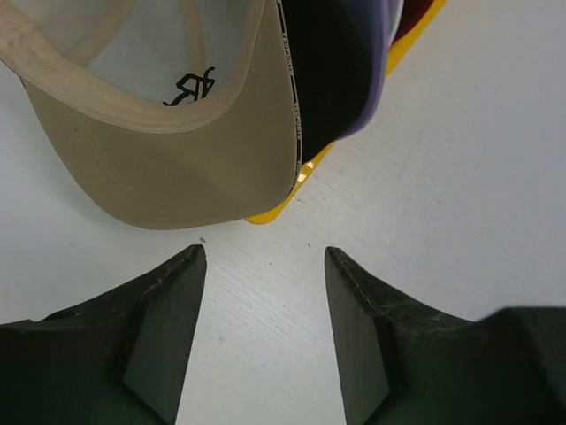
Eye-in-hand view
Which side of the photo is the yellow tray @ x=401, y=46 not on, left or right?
left
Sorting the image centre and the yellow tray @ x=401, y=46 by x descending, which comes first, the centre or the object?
the object
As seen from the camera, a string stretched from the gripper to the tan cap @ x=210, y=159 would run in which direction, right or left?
left
